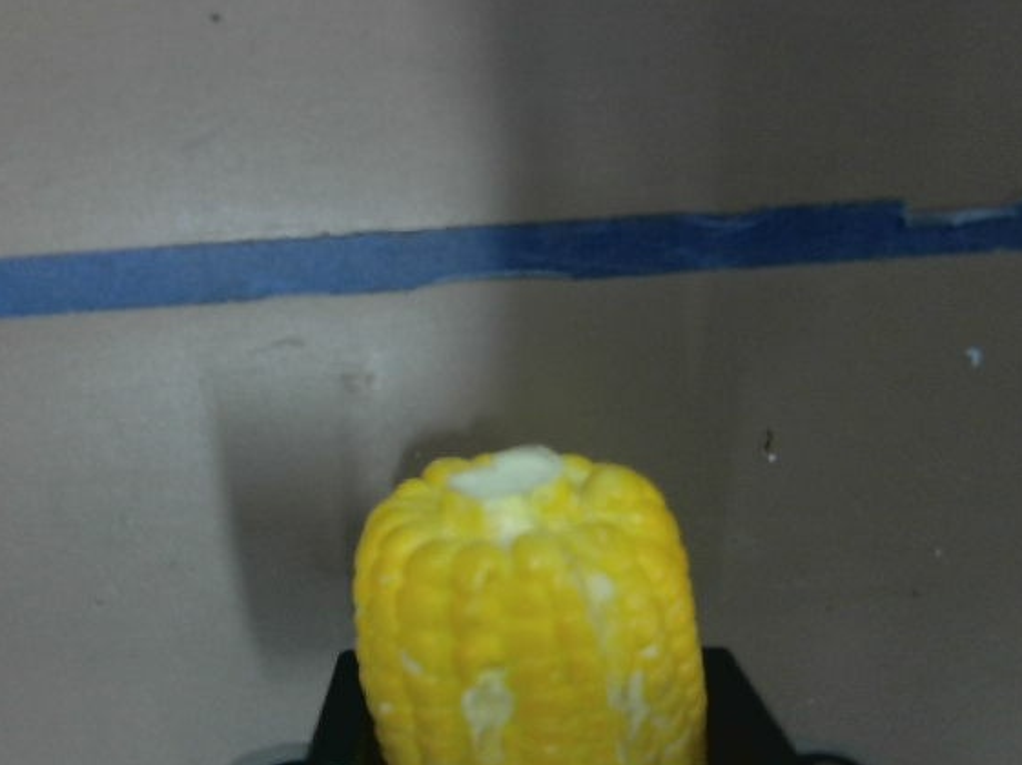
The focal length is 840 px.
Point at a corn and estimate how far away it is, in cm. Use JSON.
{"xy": [531, 671], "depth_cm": 11.0}
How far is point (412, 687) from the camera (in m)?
0.116
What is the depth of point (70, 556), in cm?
15.0
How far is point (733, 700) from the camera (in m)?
0.131
